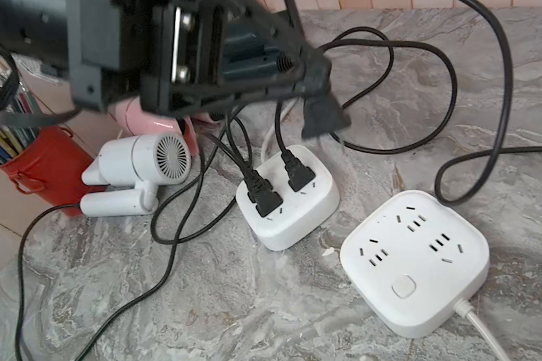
<question>After rotating the frame by 180°, which direction from the black plug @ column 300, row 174, left or right, would you look to find the white square power strip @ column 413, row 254?
a) right b) left</question>
<answer>b</answer>
<question>If the white square power strip got shoved away from the black plug, would it move to the right from the camera's view?
a) yes b) no</question>
<answer>a</answer>
